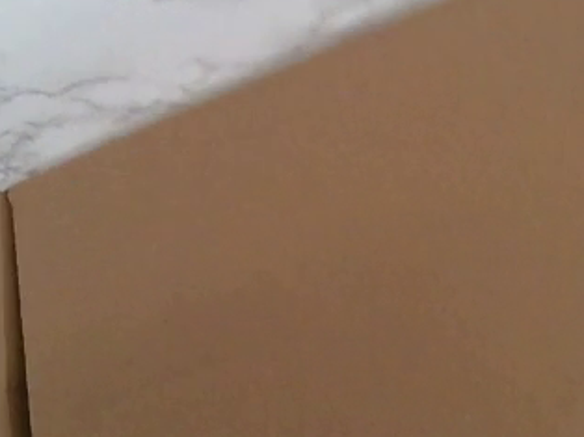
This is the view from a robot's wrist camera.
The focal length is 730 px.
* **farther object (the spot at pixel x=538, y=227 | the narrow strip near x=0, y=335):** The narrow strip near x=0, y=335
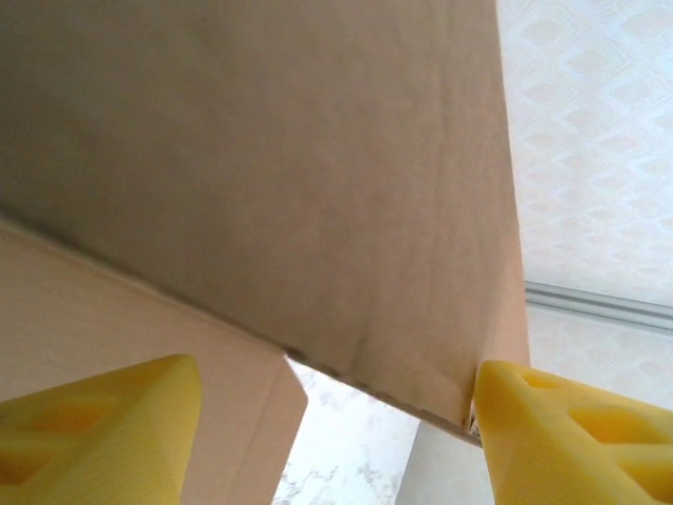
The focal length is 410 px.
* **farther object (the spot at pixel x=605, y=114 | the spot at pixel x=656, y=421):** The spot at pixel x=605, y=114
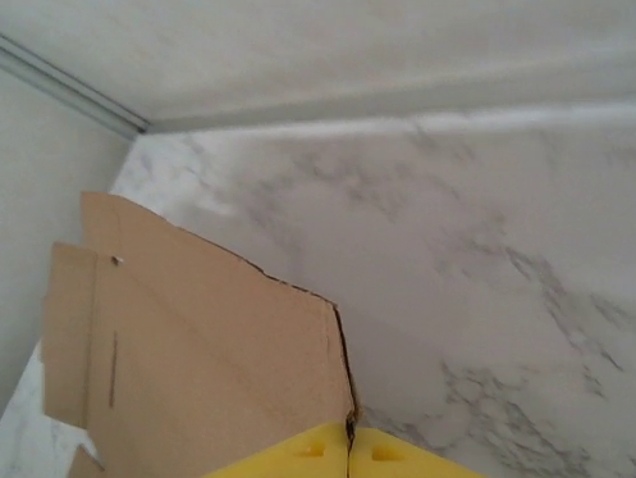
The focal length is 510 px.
* **farther object (the spot at pixel x=419, y=36 | the spot at pixel x=44, y=269):** The spot at pixel x=44, y=269
